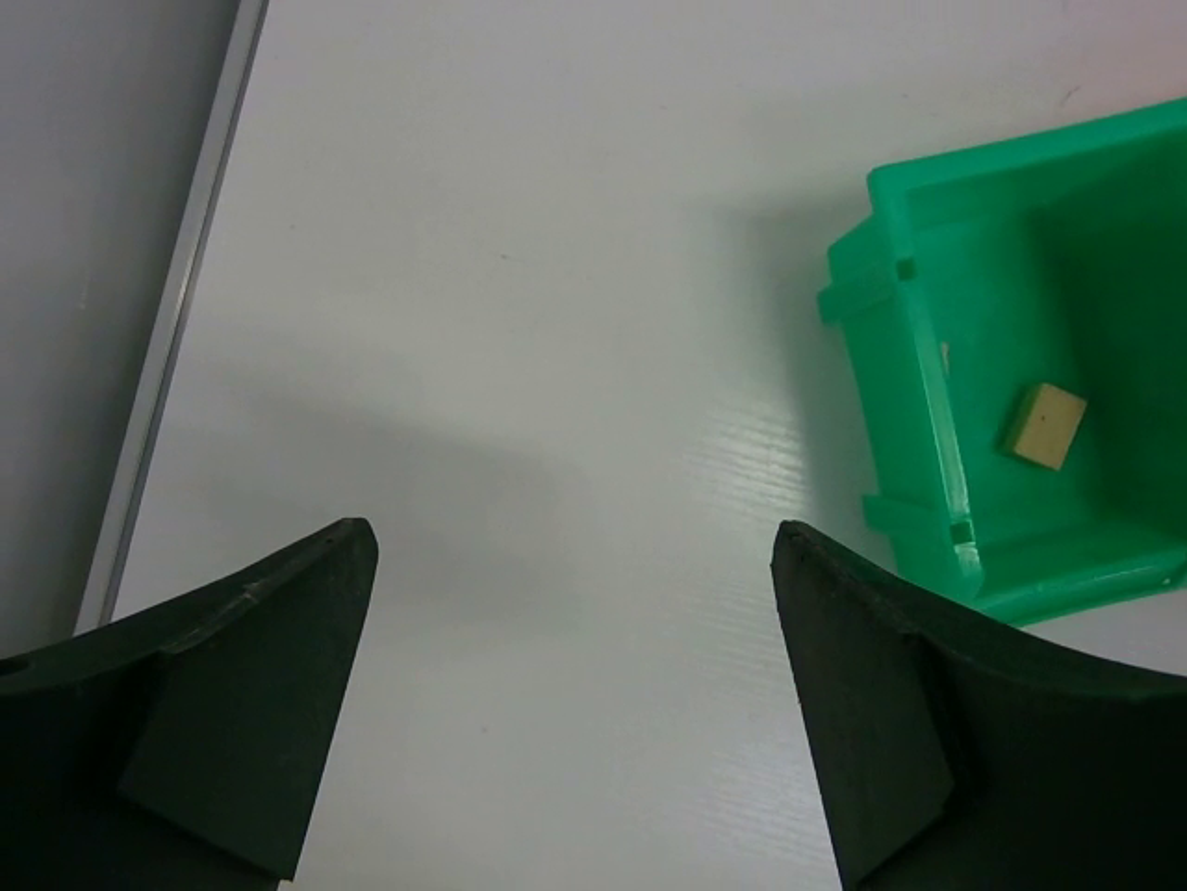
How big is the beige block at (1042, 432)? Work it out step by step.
Physical size ~ 3.1 cm
Opposite edges: (1031, 459), (1060, 389)
Size in the image = sqrt((1060 - 1031)**2 + (459 - 389)**2) = 76 px
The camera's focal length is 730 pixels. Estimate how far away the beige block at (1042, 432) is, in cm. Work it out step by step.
Distance = focal length * physical size / size in the image = 730 * 3.1 / 76 = 29.8 cm
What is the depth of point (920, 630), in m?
0.086
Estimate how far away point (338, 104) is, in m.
0.310
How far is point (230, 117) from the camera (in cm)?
31.6
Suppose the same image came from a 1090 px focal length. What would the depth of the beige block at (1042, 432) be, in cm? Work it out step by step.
Distance = focal length * physical size / size in the image = 1090 * 3.1 / 76 = 44.5 cm
